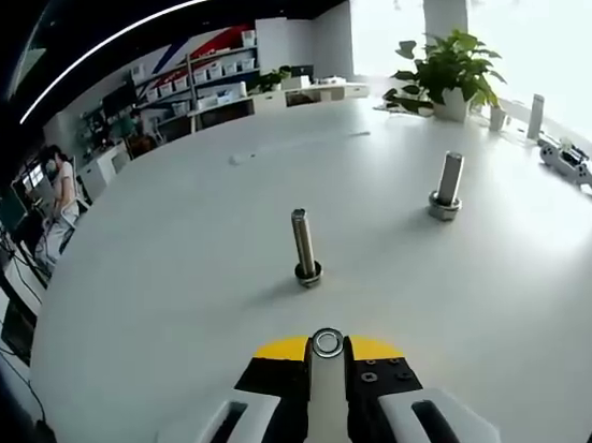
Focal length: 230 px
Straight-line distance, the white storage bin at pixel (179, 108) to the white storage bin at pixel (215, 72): 100.1cm.
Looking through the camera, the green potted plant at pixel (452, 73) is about 50.2cm away.
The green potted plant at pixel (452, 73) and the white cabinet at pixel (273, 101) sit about 244.3cm from each other.
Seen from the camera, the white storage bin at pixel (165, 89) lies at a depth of 289.2cm.
